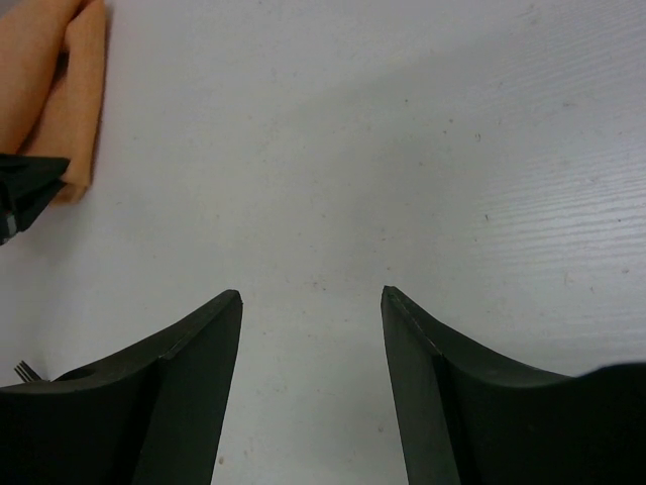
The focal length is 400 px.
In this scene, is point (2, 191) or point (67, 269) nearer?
point (2, 191)

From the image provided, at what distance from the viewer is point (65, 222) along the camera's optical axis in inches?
16.81

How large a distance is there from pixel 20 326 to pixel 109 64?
1.029 ft

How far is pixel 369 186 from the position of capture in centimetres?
24.2

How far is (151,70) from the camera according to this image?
1.233 ft

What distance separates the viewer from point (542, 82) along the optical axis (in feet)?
0.650

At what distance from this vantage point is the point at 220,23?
33.2 centimetres

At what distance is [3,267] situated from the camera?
49.9cm

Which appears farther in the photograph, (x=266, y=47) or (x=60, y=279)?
(x=60, y=279)

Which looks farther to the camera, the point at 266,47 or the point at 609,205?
the point at 266,47

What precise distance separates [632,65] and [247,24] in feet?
0.853

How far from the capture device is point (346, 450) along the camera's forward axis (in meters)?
0.229

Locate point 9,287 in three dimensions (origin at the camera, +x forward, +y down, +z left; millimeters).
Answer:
(483, 51, 387)

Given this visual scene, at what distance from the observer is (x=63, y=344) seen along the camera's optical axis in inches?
15.79

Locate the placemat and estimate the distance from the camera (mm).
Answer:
(62, 81), 441 mm

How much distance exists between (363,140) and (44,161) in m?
0.320

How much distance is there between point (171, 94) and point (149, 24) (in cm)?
9.3

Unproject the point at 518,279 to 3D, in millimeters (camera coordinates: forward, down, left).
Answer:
(194, 17, -94)
